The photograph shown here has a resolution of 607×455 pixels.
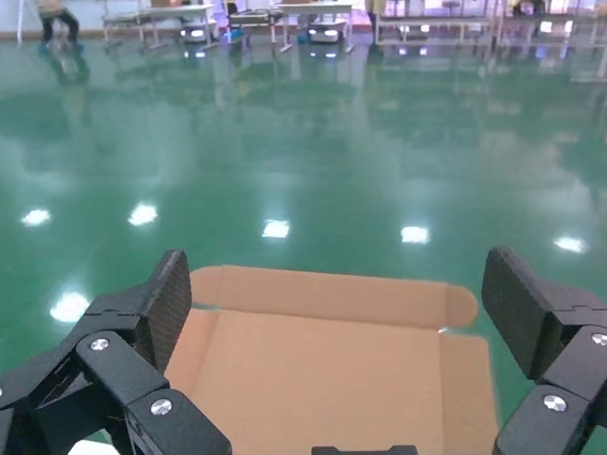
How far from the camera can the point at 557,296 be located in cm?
11.6

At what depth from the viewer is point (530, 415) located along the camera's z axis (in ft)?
0.25

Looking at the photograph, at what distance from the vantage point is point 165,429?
76mm

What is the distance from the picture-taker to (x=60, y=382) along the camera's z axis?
3.81 inches

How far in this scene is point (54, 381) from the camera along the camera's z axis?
9.5 centimetres

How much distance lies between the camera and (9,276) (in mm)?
2092

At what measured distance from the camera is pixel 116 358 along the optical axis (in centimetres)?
9.4
